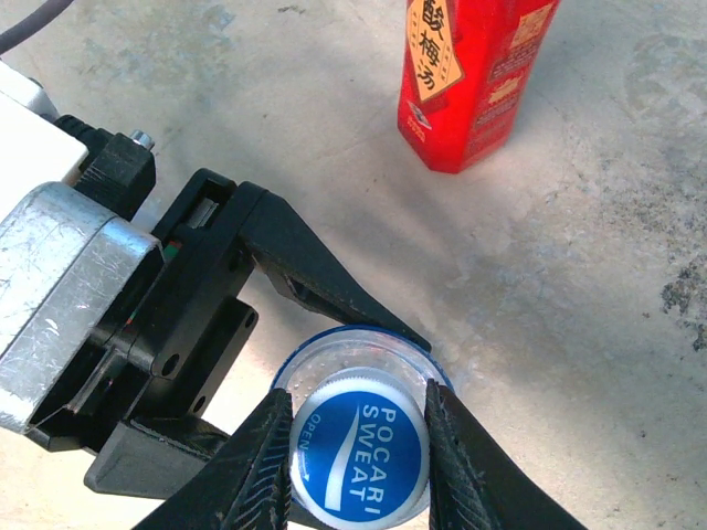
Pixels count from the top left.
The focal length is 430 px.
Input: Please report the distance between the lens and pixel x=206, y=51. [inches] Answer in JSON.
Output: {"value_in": 13.0}
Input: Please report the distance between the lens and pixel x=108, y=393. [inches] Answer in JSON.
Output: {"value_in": 5.5}
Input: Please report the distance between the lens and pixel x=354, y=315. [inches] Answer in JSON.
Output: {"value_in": 6.0}
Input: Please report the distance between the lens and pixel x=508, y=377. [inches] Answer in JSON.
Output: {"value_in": 9.6}
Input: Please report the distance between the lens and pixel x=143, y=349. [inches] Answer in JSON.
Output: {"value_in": 5.1}
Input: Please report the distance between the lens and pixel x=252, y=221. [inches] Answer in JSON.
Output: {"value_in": 5.6}
